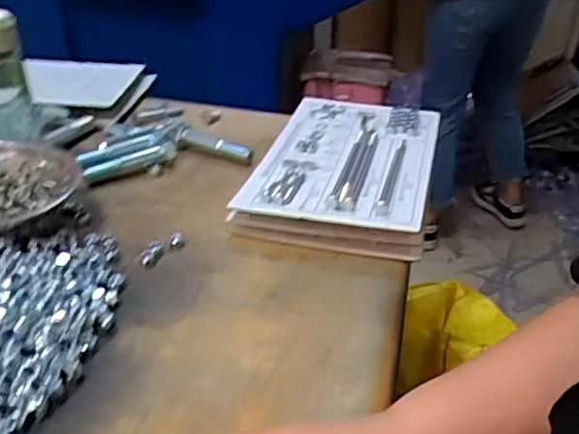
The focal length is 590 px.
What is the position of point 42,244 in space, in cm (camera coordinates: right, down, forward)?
(-26.0, 3.0, 65.1)

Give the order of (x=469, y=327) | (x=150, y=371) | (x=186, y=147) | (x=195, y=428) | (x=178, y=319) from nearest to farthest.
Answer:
(x=195, y=428) → (x=150, y=371) → (x=178, y=319) → (x=186, y=147) → (x=469, y=327)

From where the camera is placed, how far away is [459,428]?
33.4 cm

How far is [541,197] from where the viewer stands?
230.6 centimetres

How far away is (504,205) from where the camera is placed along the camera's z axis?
83.93 inches

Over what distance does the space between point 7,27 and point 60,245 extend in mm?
278

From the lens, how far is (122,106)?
1140 millimetres

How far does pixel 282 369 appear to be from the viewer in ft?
1.718

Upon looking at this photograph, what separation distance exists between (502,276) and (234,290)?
147.7cm

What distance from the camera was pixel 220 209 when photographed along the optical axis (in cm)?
76.4

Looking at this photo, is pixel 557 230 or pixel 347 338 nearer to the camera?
pixel 347 338

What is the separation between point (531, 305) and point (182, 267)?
4.538 feet

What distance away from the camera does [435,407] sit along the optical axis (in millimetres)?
343

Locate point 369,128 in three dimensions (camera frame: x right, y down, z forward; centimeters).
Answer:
(12.0, -13.1, 89.0)

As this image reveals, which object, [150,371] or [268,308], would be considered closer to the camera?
[150,371]

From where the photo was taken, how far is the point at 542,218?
7.280ft

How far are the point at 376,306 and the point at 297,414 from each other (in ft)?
0.526

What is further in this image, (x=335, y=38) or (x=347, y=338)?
(x=335, y=38)

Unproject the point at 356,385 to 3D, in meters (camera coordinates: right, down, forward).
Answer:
(0.058, 0.148, 0.506)

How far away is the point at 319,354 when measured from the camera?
1.764ft

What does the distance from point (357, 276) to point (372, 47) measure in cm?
194.4

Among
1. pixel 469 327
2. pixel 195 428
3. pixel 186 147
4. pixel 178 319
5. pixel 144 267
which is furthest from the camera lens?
pixel 469 327

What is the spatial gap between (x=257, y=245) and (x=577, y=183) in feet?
6.592
